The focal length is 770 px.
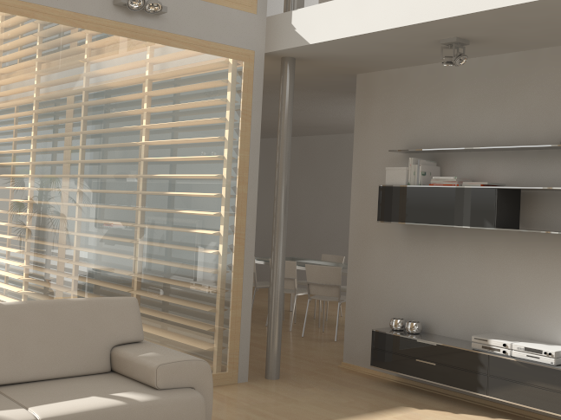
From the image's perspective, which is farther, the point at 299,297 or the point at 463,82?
the point at 299,297

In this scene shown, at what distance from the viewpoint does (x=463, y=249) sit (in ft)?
19.7

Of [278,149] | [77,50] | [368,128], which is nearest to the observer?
[77,50]

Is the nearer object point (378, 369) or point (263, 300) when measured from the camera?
point (378, 369)

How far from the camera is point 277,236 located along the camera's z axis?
6.44 meters

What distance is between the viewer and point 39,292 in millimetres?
5277

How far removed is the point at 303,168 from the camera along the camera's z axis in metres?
13.6

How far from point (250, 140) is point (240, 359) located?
178 centimetres

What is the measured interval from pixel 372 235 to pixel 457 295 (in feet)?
3.54

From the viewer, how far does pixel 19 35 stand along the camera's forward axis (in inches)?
202

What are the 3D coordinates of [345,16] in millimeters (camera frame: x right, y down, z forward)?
(475, -1422, 5575)

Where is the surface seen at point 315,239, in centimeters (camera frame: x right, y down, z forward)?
(60, 51, 1326)

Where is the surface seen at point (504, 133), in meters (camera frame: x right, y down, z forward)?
(1.70, -0.58, 5.74)

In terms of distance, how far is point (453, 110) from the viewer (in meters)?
6.14

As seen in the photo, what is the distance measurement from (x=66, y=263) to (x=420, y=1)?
2.97 metres

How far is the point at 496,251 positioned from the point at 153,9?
311 centimetres

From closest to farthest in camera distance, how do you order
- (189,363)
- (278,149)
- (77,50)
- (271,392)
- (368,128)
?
(189,363)
(77,50)
(271,392)
(278,149)
(368,128)

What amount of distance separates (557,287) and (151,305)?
2.95 m

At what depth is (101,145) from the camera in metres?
5.51

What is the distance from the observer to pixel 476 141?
5948 mm

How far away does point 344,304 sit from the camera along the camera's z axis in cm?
1167

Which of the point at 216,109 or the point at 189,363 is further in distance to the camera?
the point at 216,109

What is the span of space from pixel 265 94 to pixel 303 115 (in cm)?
184
